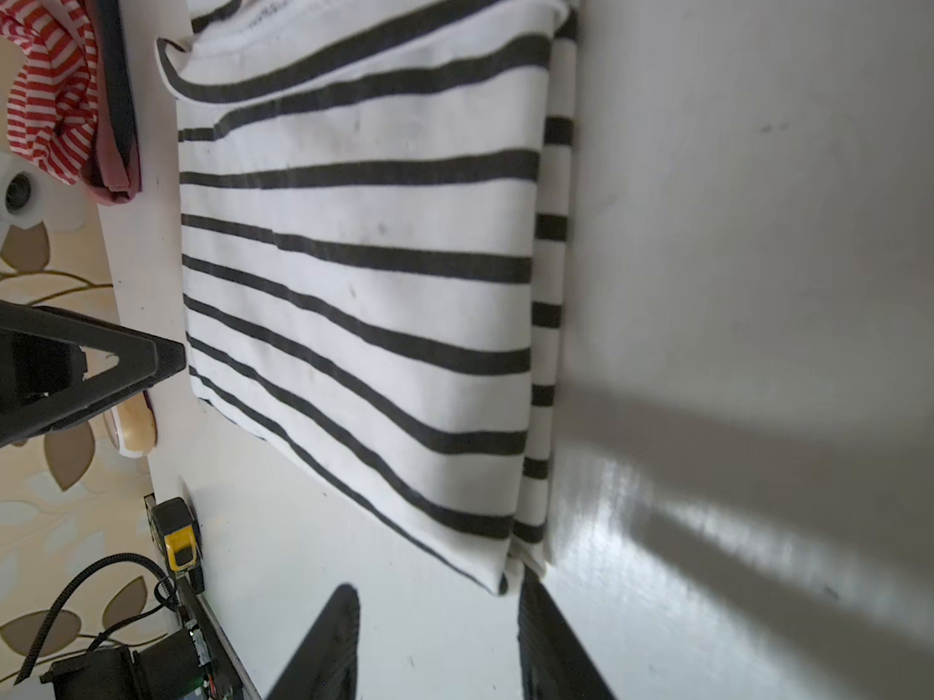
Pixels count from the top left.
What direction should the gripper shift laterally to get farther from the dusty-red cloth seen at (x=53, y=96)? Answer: Right.
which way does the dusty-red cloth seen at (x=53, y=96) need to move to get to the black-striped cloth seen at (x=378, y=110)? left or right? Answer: Right.
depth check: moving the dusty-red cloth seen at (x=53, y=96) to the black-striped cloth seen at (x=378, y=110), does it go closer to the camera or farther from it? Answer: Closer.
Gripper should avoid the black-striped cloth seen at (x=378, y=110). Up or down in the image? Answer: Down.
